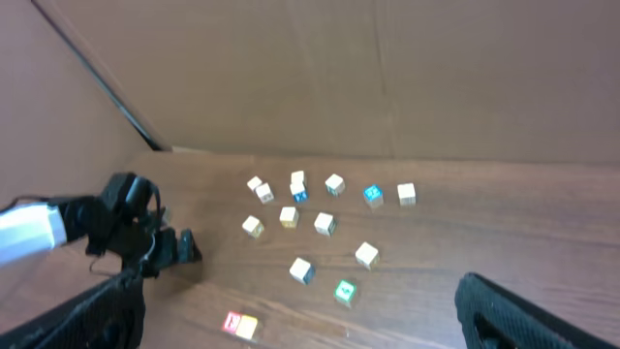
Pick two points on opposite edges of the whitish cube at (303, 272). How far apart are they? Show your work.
Physical size ≈ 4.5 cm
Opposite edges: (292, 264), (312, 278)
Apparent size = sqrt((312 - 292)^2 + (278 - 264)^2) = 24 px
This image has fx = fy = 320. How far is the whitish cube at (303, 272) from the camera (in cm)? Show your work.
Distance = focal length * physical size / apparent size = 320 * 4.5 / 24 = 60.0 cm
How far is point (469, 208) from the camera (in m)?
0.585
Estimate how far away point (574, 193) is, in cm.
54.5
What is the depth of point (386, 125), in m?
0.666
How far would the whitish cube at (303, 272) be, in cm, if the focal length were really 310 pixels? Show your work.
Distance = focal length * physical size / apparent size = 310 * 4.5 / 24 = 58.1 cm
